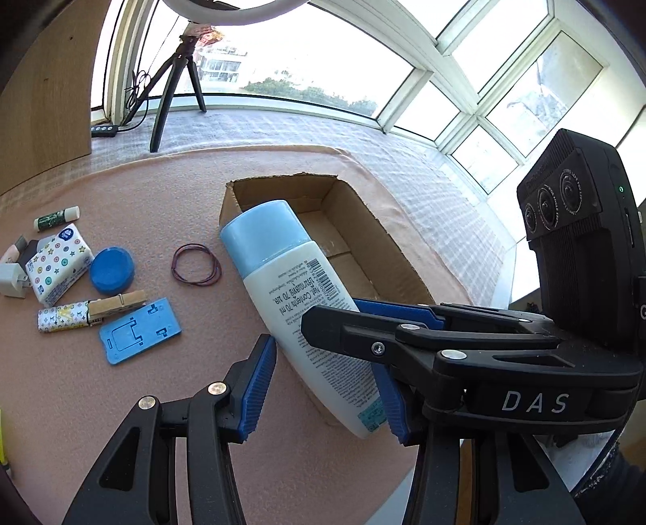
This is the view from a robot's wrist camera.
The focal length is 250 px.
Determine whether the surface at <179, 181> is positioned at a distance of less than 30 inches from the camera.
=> Yes
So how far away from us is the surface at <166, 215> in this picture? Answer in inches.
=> 9.5 inches
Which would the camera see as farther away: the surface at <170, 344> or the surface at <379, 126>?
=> The surface at <379, 126>
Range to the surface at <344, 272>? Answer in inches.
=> 12.5 inches
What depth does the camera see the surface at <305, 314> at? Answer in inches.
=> 4.2 inches
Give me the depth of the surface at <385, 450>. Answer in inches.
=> 8.4 inches
